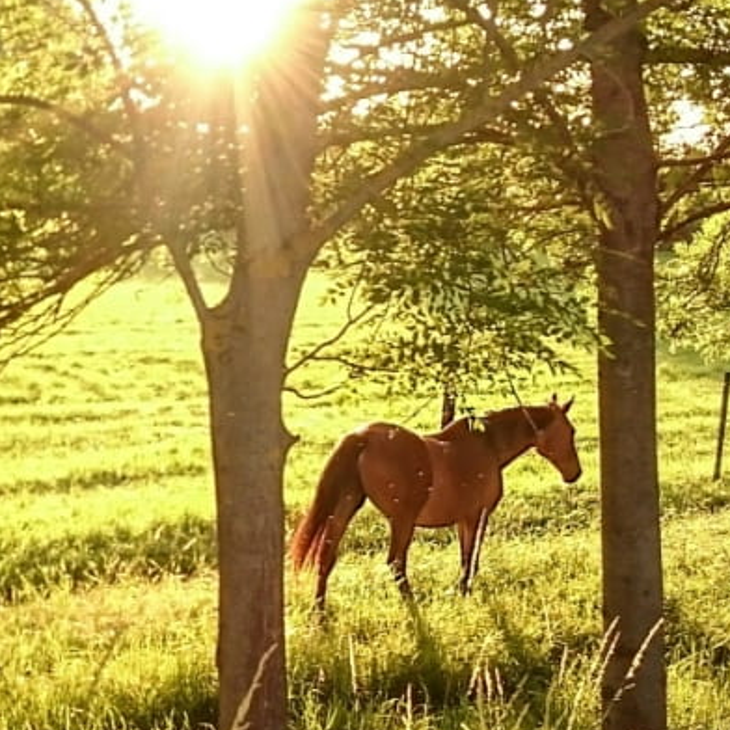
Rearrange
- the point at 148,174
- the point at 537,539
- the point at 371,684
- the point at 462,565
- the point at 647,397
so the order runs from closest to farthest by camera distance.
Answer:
the point at 148,174, the point at 647,397, the point at 371,684, the point at 462,565, the point at 537,539

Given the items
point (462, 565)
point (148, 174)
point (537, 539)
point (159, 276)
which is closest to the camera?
point (148, 174)

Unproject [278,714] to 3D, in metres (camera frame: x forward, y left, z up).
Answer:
(5.90, 0.33, -1.33)

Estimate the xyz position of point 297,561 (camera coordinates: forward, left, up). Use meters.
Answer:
(14.37, 0.63, -1.82)

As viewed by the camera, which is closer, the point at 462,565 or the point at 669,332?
the point at 669,332

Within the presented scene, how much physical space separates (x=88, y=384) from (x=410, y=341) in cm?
3533

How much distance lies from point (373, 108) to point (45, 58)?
150 cm

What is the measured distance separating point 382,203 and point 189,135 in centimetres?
99

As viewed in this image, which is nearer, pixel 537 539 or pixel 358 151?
pixel 358 151

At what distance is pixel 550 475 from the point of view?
2799cm

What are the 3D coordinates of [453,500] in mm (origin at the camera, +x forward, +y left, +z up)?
(16593, -942, -1441)

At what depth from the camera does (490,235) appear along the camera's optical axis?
640 cm

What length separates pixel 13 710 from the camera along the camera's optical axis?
9903mm

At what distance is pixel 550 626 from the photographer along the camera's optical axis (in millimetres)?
13121

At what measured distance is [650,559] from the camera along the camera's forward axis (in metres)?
8.40

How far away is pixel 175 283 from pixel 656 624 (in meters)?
46.1

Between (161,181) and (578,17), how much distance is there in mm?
3043

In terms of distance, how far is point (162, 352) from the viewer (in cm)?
4669

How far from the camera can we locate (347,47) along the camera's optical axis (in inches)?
270

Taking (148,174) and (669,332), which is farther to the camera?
(669,332)

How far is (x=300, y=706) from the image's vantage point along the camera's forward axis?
10.3 metres

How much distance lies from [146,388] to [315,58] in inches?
1392

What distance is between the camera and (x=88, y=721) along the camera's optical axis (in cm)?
997
